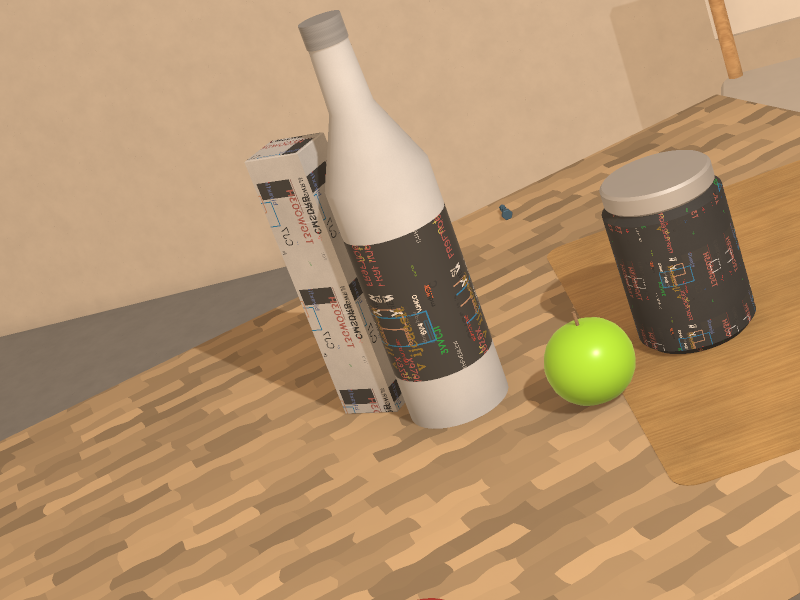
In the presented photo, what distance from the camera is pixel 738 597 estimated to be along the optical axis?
808 mm

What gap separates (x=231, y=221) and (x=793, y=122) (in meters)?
2.869

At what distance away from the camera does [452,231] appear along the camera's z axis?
1.049 metres

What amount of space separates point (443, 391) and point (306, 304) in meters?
0.128

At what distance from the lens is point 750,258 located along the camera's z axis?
45.52 inches

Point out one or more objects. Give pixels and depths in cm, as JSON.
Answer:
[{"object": "bottle", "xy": [402, 245], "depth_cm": 101.9}]

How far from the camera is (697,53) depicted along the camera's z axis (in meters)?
3.678

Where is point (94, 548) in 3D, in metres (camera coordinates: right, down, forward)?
(-0.223, 0.181, 1.091)

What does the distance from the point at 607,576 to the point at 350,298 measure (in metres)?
0.326

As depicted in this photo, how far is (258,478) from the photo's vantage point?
1103 millimetres

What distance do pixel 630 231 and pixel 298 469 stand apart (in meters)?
0.298

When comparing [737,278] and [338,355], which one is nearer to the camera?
[737,278]

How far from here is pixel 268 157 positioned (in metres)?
1.059

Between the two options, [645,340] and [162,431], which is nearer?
[645,340]

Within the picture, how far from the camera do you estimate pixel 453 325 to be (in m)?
1.047

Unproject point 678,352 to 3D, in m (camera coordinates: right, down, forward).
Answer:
(0.196, 0.037, 1.051)

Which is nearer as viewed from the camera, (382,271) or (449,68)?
(382,271)

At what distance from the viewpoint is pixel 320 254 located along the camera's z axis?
42.55 inches
